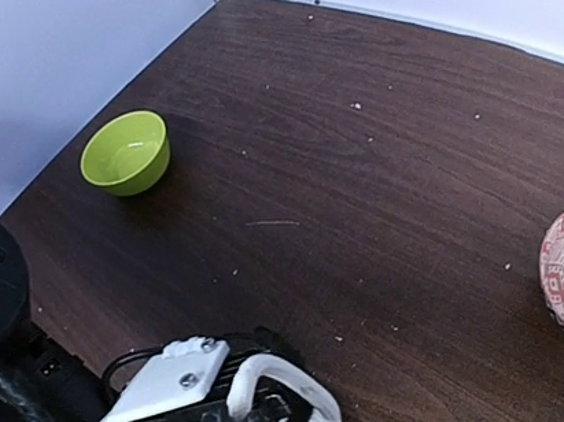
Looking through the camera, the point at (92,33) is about 65.6 cm away.
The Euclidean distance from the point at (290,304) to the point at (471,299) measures 15.9 cm.
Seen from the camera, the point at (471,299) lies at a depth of 37.1 cm.
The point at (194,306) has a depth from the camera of 43.3 cm.
